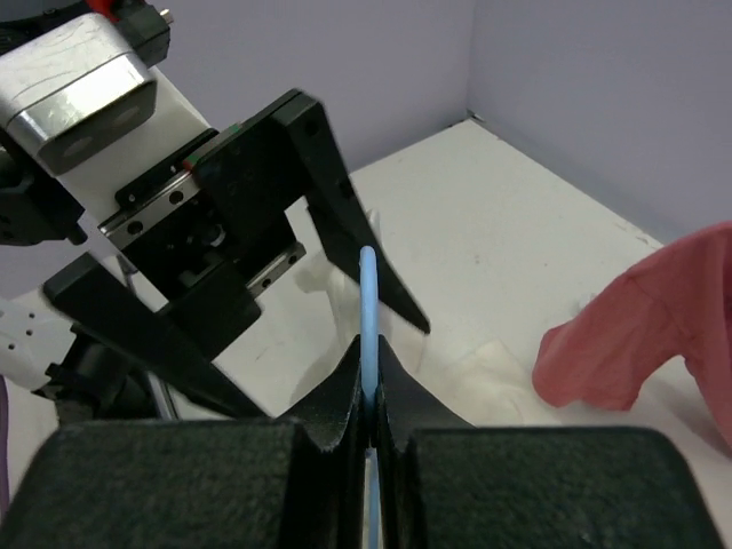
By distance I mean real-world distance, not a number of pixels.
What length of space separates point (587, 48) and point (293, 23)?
17.26 inches

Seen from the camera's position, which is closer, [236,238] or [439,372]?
[236,238]

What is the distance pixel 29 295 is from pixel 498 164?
810 mm

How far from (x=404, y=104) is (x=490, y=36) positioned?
0.637 feet

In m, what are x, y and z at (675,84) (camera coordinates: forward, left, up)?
(0.579, -0.391, 0.257)

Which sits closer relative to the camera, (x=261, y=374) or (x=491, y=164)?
(x=261, y=374)

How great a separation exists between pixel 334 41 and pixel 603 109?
432mm

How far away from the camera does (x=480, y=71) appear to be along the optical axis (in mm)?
875

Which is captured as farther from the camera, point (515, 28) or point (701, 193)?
point (515, 28)

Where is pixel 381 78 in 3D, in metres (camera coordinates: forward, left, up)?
(0.804, -0.011, 0.364)

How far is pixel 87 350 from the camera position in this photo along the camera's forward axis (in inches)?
17.70

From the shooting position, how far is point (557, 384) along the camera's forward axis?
442 mm

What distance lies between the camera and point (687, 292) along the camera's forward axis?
321mm

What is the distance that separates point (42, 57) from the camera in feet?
0.41

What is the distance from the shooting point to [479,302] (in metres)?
0.63

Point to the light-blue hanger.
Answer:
[368, 295]

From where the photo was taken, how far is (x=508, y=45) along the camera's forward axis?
2.580ft

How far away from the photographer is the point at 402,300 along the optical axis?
23.6 cm
